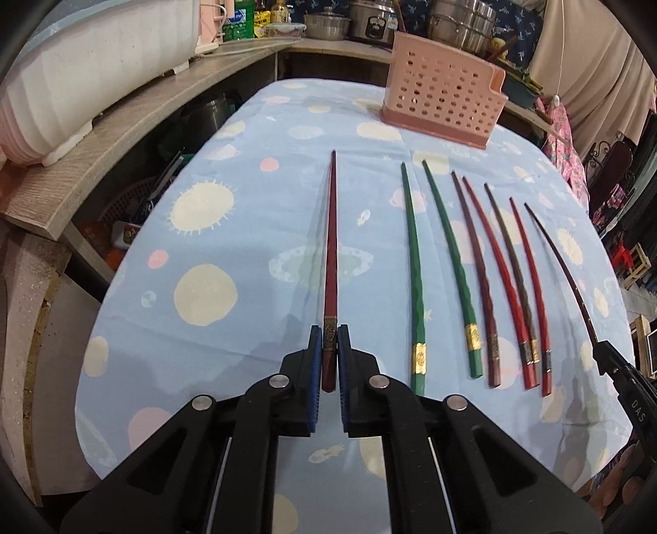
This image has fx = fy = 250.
What depth does the camera see the dark red chopstick @ (331, 247) at? A rough figure will do. Tell me briefly.
Looks like 17 centimetres.

What depth does the camera see the surface at (216, 415) at? A rough figure will do. Tell me briefly.
Looks like 6 centimetres.

What depth does the camera see the surface at (424, 130) at? A rough figure will do. Tell me briefly.
Looks like 32 centimetres.

What depth does the camera see the surface at (415, 112) at? A rough figure will do. Tell me briefly.
Looks like 30 centimetres.

What depth does the camera see the surface at (313, 162) at? A rough figure will do. Tell me briefly.
Looks like 25 centimetres.

What depth does the camera see the surface at (465, 352) at? A rough figure will do. Tell me briefly.
Looks like 15 centimetres.

